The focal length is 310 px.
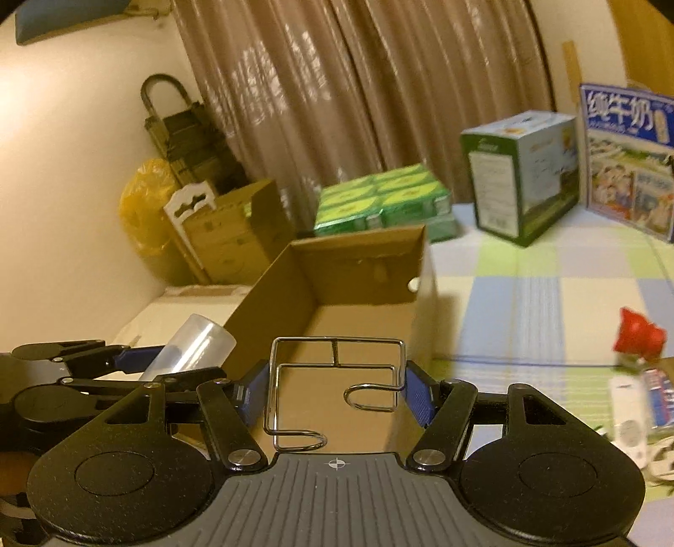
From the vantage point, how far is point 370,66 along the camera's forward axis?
45.42 inches

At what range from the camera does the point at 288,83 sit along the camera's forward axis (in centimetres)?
140.2

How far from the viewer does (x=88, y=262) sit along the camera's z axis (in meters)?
1.185

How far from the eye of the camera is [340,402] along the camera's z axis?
372 mm

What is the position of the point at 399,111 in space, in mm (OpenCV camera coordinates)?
(293, -853, 1298)

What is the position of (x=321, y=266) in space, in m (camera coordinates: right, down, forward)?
(-0.025, -0.039, 0.486)

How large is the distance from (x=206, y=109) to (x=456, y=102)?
5.033ft

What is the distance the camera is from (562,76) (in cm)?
71.4

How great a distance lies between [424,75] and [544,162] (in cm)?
108.2

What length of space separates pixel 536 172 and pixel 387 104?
1.072 meters

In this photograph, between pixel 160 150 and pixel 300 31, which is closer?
pixel 300 31

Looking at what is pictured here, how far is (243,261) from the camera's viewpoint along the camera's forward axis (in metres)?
1.290

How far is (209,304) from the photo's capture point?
1.288 metres

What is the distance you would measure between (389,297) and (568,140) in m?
0.496

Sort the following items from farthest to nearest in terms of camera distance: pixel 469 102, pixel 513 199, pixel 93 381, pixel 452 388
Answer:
1. pixel 469 102
2. pixel 513 199
3. pixel 93 381
4. pixel 452 388

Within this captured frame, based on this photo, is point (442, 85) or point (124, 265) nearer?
point (442, 85)

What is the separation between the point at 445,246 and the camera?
1.884 ft
